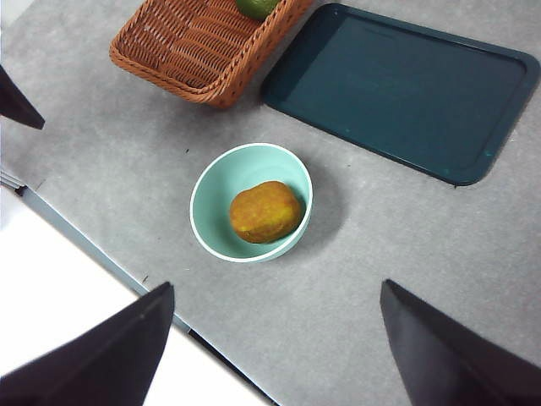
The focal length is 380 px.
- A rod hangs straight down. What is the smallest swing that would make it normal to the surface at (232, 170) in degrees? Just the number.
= 65
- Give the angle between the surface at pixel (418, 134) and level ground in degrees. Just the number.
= 1
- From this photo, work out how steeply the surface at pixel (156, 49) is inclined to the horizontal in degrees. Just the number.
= 56
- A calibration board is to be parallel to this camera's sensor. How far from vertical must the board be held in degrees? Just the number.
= 62
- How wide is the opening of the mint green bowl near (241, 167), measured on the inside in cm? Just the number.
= 11.3
